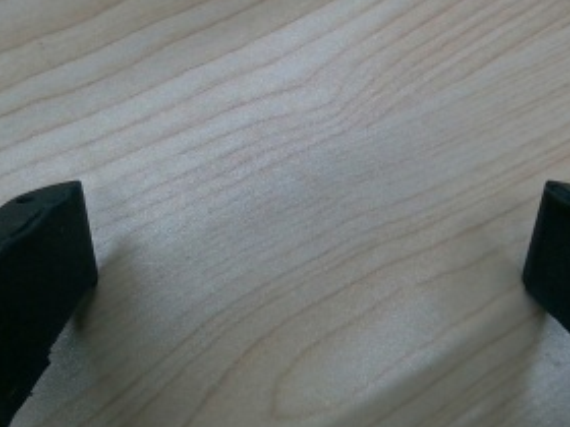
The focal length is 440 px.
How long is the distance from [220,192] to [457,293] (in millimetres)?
57

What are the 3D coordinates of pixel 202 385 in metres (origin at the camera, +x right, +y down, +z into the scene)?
(-0.017, 0.035, 0.089)

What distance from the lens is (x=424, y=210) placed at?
0.103 m

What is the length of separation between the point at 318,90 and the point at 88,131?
0.059 meters

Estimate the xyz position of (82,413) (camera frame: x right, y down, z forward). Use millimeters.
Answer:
(-40, 40, 87)

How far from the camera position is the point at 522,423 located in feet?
0.286

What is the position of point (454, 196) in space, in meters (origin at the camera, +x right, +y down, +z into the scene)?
(0.040, -0.004, 0.104)

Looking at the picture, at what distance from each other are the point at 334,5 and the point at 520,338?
0.098m

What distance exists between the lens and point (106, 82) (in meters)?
0.114

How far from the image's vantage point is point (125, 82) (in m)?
0.114

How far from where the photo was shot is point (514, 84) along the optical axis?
0.117m

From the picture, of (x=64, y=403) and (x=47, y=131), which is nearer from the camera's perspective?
(x=64, y=403)

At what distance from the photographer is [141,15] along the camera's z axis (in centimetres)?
12.3

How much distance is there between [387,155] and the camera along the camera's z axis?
0.355 ft

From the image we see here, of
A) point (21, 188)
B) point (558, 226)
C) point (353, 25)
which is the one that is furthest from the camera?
point (353, 25)

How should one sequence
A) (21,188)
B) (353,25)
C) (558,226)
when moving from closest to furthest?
(558,226), (21,188), (353,25)

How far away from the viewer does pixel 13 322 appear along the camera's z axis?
6.4 cm

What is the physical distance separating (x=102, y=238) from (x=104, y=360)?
0.087 ft

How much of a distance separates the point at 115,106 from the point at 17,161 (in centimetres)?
2.7

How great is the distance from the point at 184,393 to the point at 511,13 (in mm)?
132

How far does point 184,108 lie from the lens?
112 millimetres

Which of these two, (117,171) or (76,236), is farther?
(117,171)

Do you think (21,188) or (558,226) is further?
(21,188)
